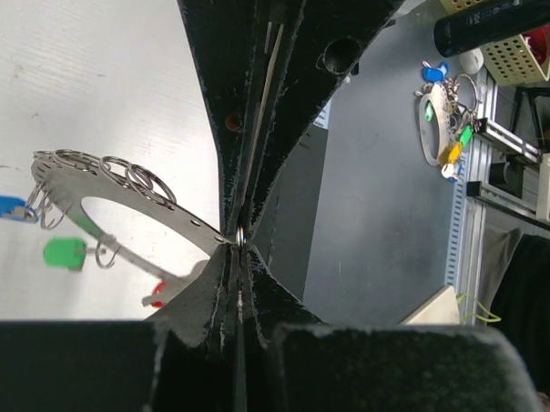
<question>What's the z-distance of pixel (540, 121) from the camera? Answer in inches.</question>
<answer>110.4 in.</answer>
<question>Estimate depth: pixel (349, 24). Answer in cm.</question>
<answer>8.3 cm.</answer>
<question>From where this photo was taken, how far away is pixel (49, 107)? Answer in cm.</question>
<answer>34.2 cm.</answer>
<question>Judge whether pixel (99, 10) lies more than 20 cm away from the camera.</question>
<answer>Yes.</answer>
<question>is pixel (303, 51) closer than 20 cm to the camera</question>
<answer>Yes.</answer>
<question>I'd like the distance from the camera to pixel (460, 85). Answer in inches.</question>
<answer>29.6 in.</answer>
